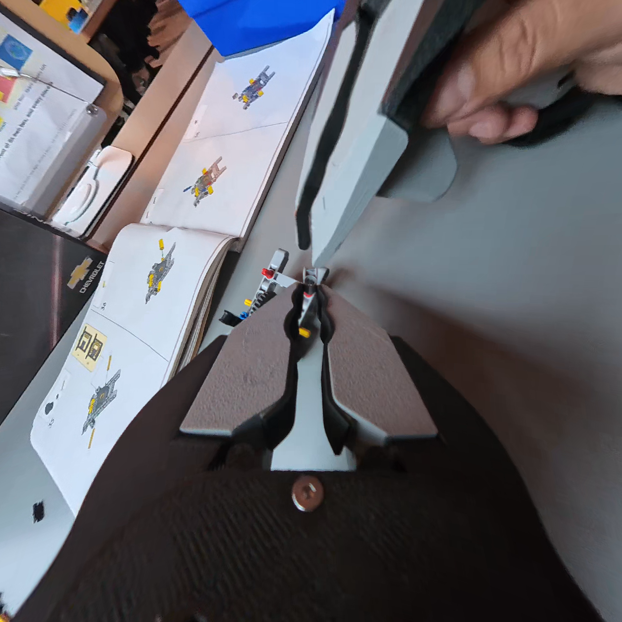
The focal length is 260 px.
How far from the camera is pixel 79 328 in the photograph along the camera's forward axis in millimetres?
321

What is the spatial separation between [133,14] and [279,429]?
2152mm

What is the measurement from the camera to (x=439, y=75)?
0.082m

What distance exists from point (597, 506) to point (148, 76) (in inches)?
117.80

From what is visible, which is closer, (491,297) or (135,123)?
(491,297)

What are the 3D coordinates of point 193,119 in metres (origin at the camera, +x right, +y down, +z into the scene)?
(-0.159, -0.259, 0.352)

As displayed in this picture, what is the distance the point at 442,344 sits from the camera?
138mm

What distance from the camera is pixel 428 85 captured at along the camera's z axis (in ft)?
0.272

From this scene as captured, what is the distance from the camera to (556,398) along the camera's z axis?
0.365 ft

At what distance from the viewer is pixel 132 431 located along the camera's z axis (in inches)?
2.52

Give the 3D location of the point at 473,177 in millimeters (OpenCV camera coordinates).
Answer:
(98, -81, 158)

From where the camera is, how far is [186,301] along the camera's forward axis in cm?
21.9

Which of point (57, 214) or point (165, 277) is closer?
point (165, 277)

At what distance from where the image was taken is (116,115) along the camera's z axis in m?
0.365

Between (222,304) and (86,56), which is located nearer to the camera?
(222,304)

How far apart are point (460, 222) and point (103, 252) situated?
0.388 meters

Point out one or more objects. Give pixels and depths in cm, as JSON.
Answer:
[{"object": "grey table", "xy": [504, 336], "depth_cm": 12.6}, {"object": "blue bin", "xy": [256, 23], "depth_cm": 31.7}, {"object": "partly built lego assembly", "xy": [269, 286], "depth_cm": 17.9}, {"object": "open instruction booklet", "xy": [141, 319], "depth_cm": 25.7}, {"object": "dark box", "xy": [30, 303], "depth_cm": 29.8}]

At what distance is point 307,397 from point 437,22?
0.164 metres
